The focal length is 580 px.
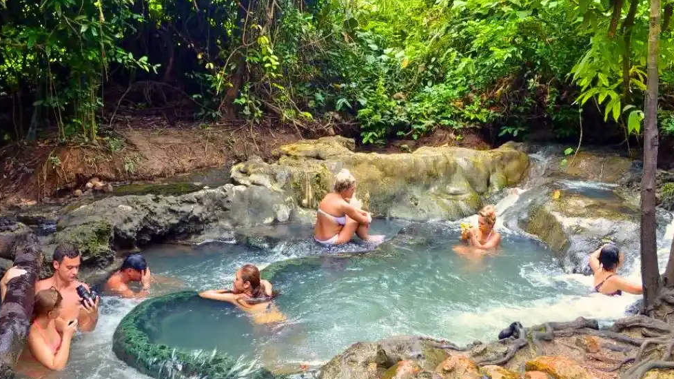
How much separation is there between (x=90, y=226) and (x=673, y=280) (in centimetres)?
561

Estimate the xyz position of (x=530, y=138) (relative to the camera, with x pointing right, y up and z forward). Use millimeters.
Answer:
(3739, 991, 11399)

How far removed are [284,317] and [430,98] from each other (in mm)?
7923

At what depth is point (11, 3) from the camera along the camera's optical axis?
7.64m

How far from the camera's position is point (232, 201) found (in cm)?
809

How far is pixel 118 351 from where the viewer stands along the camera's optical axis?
4.53 m

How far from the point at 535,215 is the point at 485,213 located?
4.03ft

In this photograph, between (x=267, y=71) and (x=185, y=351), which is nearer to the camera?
(x=185, y=351)

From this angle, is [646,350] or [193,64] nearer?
[646,350]

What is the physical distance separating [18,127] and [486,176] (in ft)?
25.6

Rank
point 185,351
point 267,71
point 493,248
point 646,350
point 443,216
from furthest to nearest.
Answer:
point 267,71 → point 443,216 → point 493,248 → point 185,351 → point 646,350

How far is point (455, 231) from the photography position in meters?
8.40

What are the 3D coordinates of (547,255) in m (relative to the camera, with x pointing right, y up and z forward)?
(2.64, -0.84, 7.37)

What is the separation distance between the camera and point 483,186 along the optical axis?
9737mm

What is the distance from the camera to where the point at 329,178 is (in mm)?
9049

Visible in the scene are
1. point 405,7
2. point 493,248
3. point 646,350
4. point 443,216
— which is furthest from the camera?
point 405,7

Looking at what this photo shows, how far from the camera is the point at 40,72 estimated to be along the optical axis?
836 cm

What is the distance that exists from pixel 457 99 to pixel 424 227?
4.63 metres

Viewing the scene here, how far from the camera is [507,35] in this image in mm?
10200

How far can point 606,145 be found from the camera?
1078cm

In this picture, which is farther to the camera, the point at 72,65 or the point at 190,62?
the point at 190,62

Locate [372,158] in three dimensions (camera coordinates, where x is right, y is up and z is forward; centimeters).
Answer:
(58, 50, 951)

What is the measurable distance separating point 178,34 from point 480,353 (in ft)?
29.8
